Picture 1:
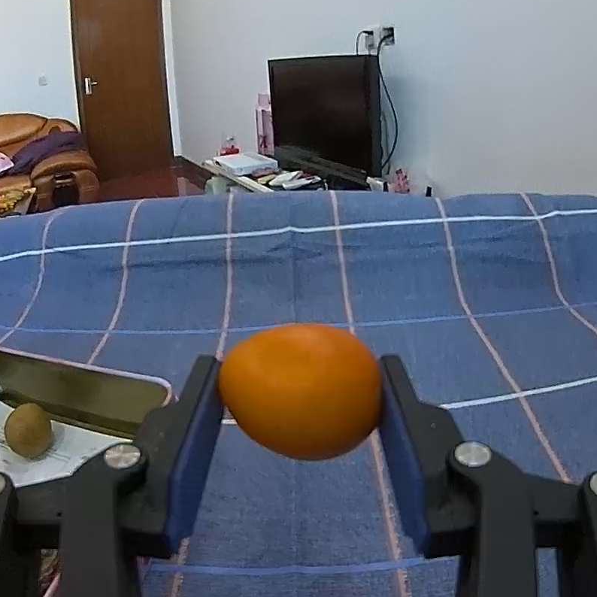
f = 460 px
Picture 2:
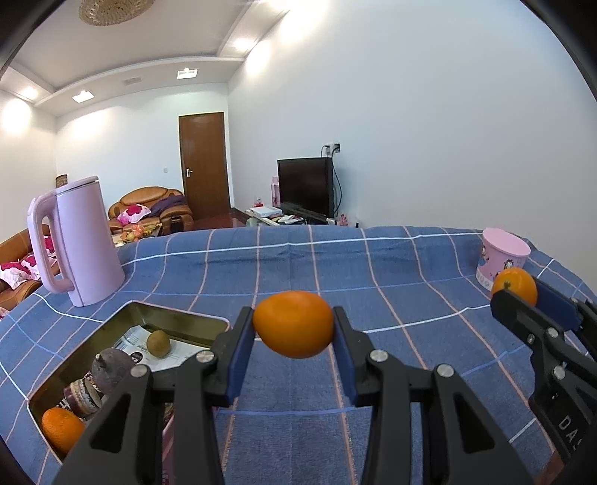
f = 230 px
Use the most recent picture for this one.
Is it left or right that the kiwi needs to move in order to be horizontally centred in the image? Right
